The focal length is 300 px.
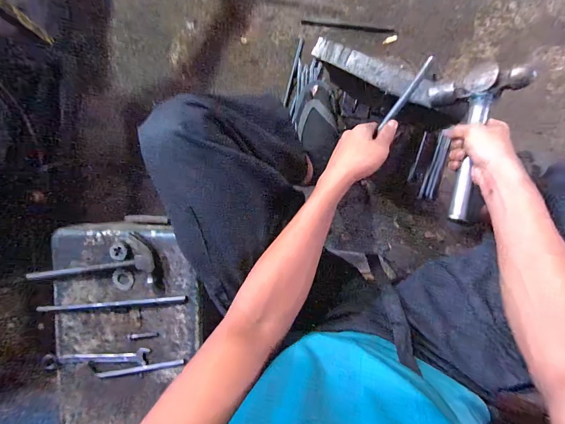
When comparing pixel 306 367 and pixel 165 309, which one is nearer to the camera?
pixel 306 367

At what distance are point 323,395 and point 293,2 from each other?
1.023m

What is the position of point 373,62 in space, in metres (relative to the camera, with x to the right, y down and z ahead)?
(0.166, -0.273, 0.557)

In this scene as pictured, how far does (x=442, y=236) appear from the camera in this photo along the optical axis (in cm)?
89.4

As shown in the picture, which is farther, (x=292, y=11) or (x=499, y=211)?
(x=292, y=11)

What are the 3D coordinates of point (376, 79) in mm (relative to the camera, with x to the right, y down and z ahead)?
(174, -246, 564)

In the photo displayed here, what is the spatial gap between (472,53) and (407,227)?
531mm

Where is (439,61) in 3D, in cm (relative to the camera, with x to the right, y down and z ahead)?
(45.8, -43.8, 88.8)

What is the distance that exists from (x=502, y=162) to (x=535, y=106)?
0.681 metres

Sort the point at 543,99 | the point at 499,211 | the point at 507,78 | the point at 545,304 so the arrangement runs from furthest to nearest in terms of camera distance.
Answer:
the point at 543,99 > the point at 507,78 > the point at 499,211 > the point at 545,304

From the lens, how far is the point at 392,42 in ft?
2.963

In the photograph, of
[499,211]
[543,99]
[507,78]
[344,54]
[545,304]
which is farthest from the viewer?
[543,99]

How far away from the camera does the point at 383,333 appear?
40.9cm

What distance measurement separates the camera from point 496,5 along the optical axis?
861 millimetres

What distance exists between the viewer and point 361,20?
0.922 meters

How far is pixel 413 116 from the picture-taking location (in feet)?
2.773

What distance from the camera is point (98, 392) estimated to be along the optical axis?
2.124 feet

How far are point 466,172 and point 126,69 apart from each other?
1.005 m

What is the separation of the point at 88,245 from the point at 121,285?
0.103 meters

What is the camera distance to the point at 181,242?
42.6cm

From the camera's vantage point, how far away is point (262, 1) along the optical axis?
93.8 cm

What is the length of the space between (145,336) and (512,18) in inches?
49.11

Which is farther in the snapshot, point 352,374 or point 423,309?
point 423,309
